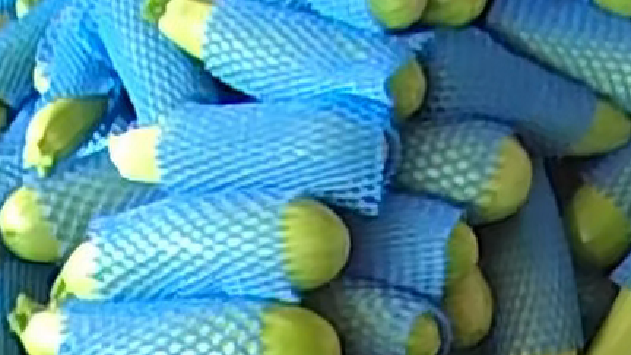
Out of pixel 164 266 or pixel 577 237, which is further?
pixel 577 237

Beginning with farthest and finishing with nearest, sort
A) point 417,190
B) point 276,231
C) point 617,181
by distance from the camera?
point 617,181, point 417,190, point 276,231

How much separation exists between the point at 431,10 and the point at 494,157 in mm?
119

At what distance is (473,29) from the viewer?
0.85 metres

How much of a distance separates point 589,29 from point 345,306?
0.31 metres

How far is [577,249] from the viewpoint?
88.7cm

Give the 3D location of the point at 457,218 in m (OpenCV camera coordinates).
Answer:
(0.101, 0.029, 0.804)

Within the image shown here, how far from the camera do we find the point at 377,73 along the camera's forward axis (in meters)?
0.78

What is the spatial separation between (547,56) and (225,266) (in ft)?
1.01

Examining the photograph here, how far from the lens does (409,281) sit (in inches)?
30.71

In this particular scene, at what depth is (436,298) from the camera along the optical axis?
31.03 inches

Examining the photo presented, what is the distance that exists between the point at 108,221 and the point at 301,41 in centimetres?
18.7

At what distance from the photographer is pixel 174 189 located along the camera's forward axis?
0.80 metres

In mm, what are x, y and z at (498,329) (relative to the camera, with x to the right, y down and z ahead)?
(135, 112, 832)

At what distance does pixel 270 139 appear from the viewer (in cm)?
78.7

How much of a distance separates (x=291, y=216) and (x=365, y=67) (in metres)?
0.12

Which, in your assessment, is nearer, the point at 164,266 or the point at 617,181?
the point at 164,266

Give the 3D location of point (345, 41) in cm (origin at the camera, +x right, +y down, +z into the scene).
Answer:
(2.1, -9.6, 81.1)

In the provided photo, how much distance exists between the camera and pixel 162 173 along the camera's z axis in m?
0.82

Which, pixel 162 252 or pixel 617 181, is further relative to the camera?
pixel 617 181

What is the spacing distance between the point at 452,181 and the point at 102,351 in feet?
0.89

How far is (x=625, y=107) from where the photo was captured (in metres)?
0.90

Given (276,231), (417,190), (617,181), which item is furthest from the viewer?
(617,181)
